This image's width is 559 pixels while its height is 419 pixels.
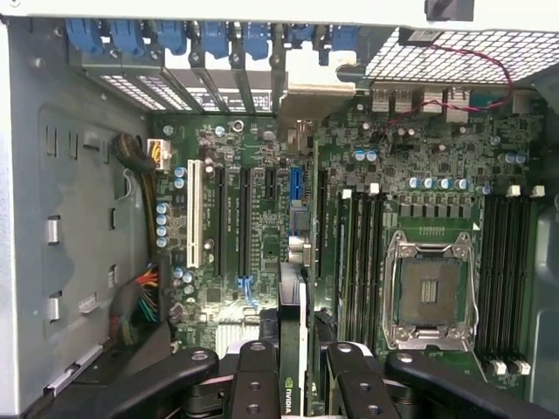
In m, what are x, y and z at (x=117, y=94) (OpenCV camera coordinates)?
(-0.104, -0.077, 0.220)

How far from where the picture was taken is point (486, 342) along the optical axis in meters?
0.29

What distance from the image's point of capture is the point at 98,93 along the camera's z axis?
20.1cm

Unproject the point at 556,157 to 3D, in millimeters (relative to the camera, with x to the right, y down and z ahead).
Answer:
(221, -44, 270)

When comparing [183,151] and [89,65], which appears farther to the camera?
[183,151]

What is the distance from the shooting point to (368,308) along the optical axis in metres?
0.29

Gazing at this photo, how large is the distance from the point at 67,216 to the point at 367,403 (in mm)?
169

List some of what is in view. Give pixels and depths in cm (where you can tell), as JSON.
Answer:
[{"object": "silver CPU socket", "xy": [433, 293], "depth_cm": 29.0}, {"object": "gpu", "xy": [289, 394]}, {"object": "green motherboard", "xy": [262, 218], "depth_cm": 28.5}]

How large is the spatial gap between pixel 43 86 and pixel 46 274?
0.285ft

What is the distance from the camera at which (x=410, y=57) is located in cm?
19.9

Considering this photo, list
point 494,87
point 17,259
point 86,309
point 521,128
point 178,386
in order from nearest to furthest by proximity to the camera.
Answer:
point 178,386, point 17,259, point 86,309, point 494,87, point 521,128

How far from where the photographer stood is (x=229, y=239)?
0.28 metres

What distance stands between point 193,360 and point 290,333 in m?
0.04

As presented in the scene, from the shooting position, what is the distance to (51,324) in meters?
0.17

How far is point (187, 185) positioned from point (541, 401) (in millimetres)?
344

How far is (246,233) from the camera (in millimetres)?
285

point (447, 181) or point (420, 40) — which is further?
point (447, 181)

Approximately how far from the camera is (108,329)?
0.22 m
